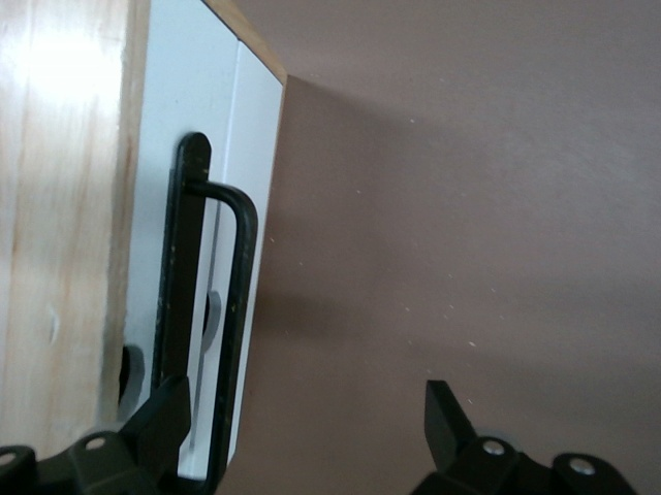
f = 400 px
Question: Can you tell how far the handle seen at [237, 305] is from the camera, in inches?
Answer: 7.2

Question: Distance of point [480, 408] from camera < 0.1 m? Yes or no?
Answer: no

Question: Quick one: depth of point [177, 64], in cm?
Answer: 15.9

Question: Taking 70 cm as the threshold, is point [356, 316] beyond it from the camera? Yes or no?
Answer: no

